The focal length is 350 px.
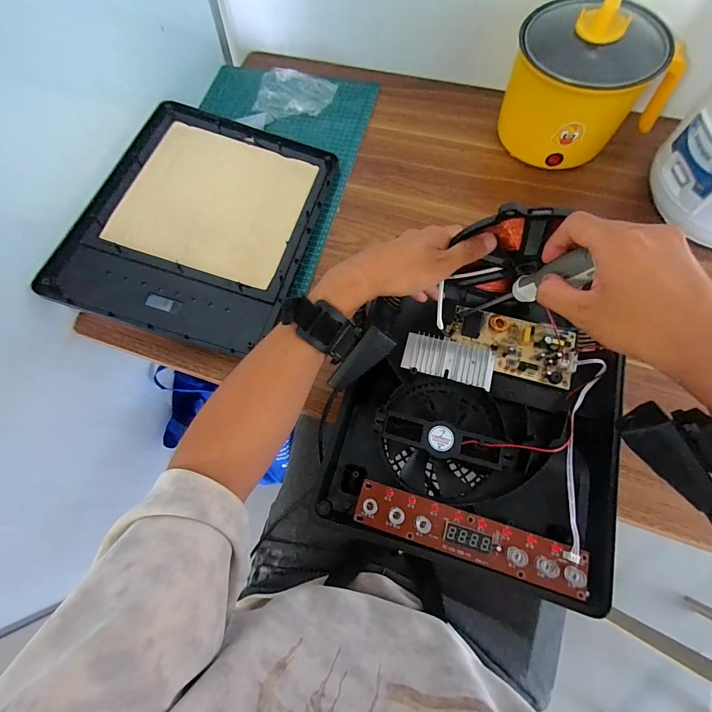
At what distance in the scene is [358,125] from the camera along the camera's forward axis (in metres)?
0.57

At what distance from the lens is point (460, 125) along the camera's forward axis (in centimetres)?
56.5

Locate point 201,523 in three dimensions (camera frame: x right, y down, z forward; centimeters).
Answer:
(-11.0, 11.9, 24.8)

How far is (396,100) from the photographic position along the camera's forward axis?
23.46 inches

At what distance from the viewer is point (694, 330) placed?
0.20 meters

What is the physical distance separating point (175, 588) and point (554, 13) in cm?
69.9

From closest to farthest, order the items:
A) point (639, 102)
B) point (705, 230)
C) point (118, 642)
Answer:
point (118, 642)
point (705, 230)
point (639, 102)

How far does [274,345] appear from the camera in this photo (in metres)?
0.29

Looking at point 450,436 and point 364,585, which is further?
point 364,585

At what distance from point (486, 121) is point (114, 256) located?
0.58 meters

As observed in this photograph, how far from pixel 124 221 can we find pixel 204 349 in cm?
21.0

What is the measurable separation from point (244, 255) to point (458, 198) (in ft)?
1.03

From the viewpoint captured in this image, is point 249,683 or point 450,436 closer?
point 249,683

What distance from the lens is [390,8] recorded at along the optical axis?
0.56 m

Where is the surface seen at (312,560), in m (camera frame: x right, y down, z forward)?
(-0.060, 0.286, 0.486)

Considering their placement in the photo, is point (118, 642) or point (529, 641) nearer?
point (118, 642)

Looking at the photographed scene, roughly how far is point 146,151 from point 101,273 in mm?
207

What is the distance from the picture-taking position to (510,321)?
413 mm

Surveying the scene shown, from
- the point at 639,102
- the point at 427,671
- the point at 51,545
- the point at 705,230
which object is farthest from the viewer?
the point at 51,545

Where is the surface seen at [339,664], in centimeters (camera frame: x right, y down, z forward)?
(-1.4, 25.4, 28.7)

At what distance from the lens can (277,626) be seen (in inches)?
11.34

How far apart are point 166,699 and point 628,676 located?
1.20m

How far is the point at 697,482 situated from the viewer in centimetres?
22.3
